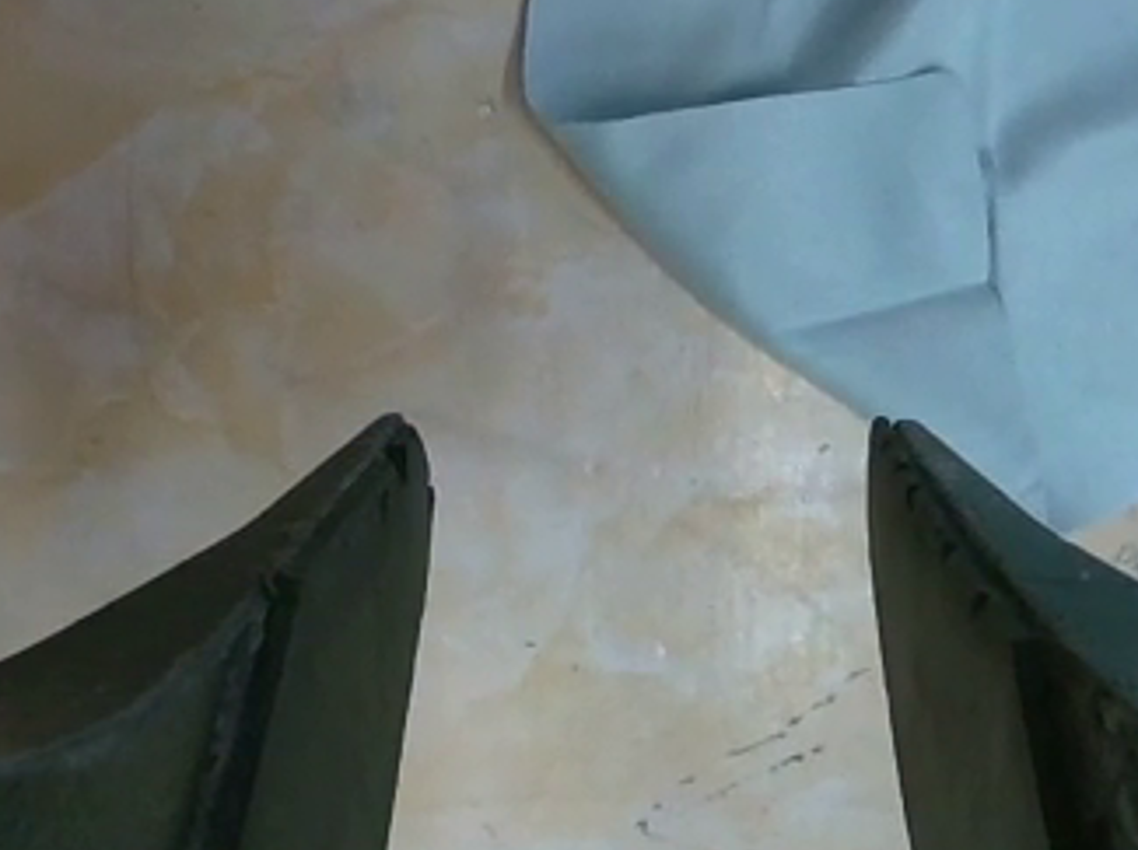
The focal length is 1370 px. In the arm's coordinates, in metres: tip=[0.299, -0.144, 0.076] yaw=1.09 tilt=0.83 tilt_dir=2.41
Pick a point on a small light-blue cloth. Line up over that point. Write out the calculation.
Small light-blue cloth: at (891, 68)
Where the gripper would land: (545, 378)
Error right in the image ≈ 0.055 m
Error up in the image ≈ 0.048 m
Image right, in the arm's axes = (cos(yaw), sin(yaw)) = (cos(1.09), sin(1.09)) = (0.462, 0.887)
Image up, in the arm's axes = (-sin(yaw), cos(yaw)) = (-0.887, 0.462)
Move = error right * image right + error up * image up = 0.055 * (0.462, 0.887) + 0.048 * (-0.887, 0.462) = (-0.017, 0.071) m
Goal = tip + move = (0.299, -0.144) + (-0.017, 0.071) = (0.282, -0.073) m
Length of the move = sqrt((-0.017)^2 + 0.071^2) = 0.073 m
Already lined up (within 0.02 m)? 0.073 >= 0.02, so no
